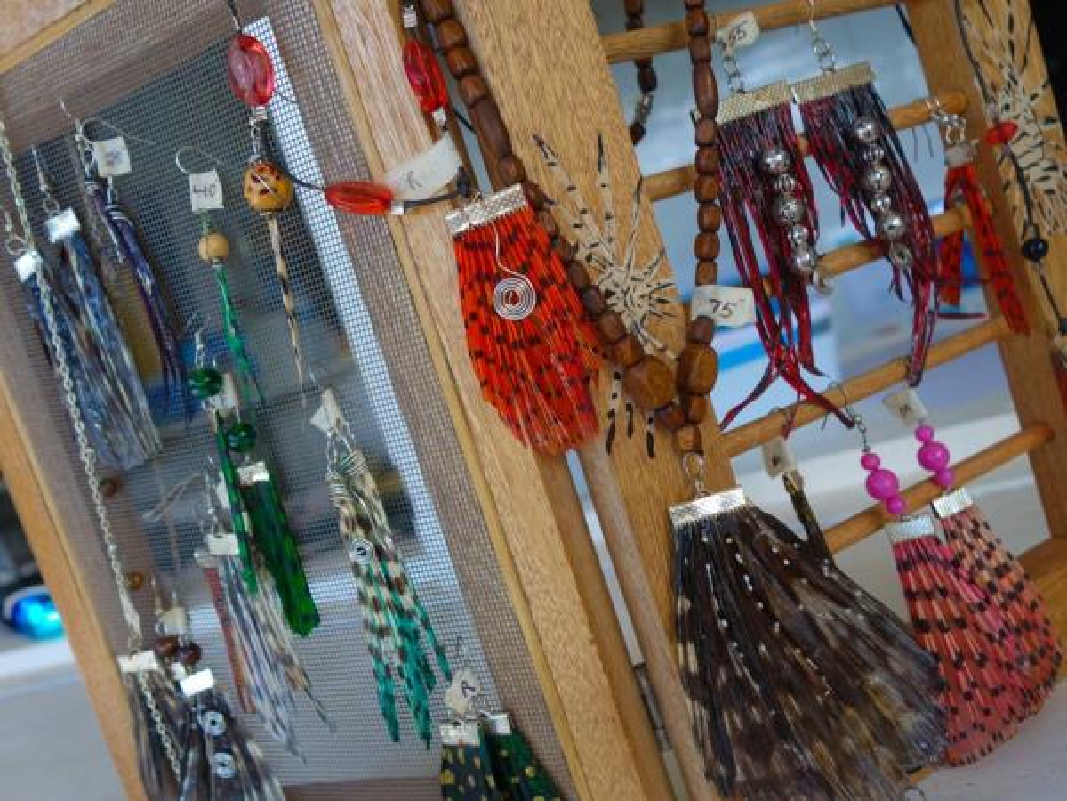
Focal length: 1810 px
the depth at the feather earring at pixel [381, 582]?
Approximately 51 centimetres.
Which of these is bigger in the real scene: the feather earring at pixel [381, 582] or the white paper tag at pixel [425, 171]?
The feather earring is the larger one.
Quick question, how long is the red feather tassel at pixel [527, 344]?
7 centimetres or so.
How long does the red bead at pixel [425, 77] measure from end to end?
Around 2 centimetres, longest side.
Check whether the width of the white paper tag at pixel [425, 171] is under 2.5 centimetres.
Yes
